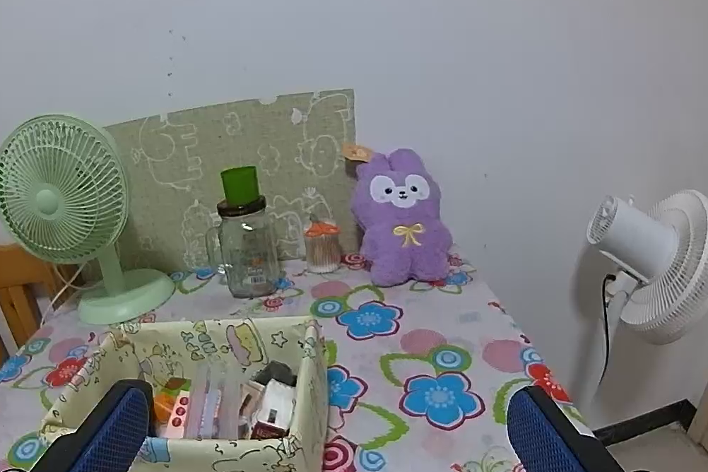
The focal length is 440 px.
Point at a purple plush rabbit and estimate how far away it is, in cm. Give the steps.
Pixel: (406, 241)
Edge pixels: (362, 226), (439, 210)
Apparent span = √((439 - 362)² + (226 - 210)²) = 79 px
True span ≈ 11.8 cm
Distance from the camera = focal length × true span / apparent span = 440 × 11.8 / 79 = 65.7 cm
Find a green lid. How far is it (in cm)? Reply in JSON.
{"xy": [242, 184], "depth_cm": 58.7}
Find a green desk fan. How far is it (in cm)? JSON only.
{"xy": [56, 170], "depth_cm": 46.8}
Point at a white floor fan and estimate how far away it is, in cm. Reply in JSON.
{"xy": [673, 254], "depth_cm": 56.2}
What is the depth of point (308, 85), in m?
0.66
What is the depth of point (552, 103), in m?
0.67
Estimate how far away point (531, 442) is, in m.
0.09
